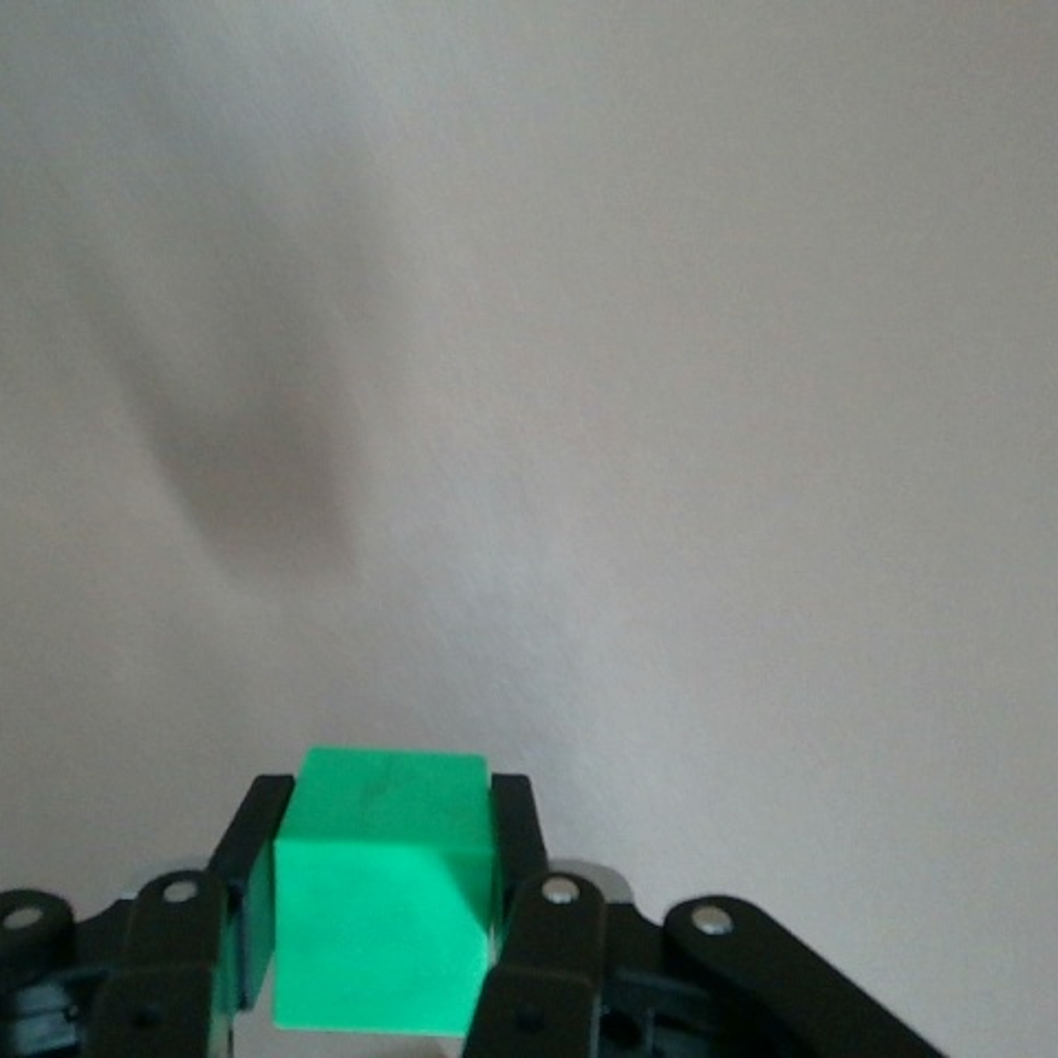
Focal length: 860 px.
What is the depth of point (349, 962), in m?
0.127
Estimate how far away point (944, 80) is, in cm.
21.3
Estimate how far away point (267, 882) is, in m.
0.137
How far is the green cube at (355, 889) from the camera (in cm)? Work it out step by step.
Actual size ≈ 3.3 cm
Opposite edges: (274, 886), (499, 897)
Apparent size = √((499 − 274)² + (897 − 886)²) = 225 px
Depth = focal length × actual size / apparent size = 860 × 3.3 / 225 = 12.6 cm
